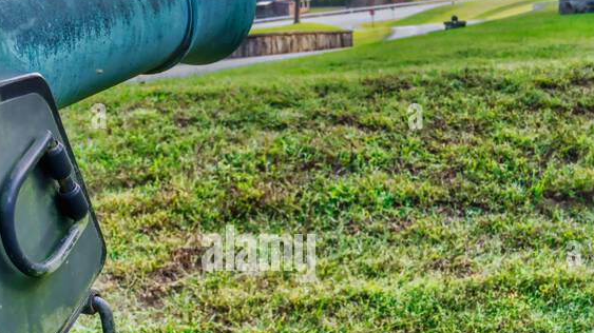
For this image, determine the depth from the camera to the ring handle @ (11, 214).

129.5 cm.

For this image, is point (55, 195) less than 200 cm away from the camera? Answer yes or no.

Yes.

